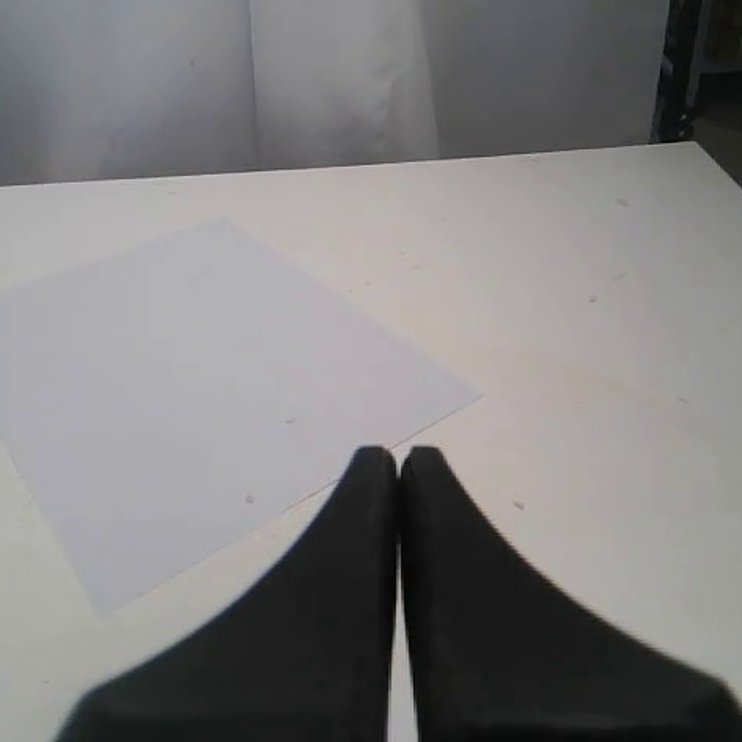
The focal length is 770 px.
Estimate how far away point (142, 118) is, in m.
0.718
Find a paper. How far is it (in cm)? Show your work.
Position in the image: (176, 387)
Edges: (19, 468), (333, 294)
Span in the image = √((333 - 19)² + (468 - 294)²) = 359 px
Physical span ≈ 20.5 cm
Depth = focal length × physical span / span in the image = 770 × 20.5 / 359 = 44.0 cm
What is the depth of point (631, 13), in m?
0.740
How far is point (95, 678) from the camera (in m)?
0.285
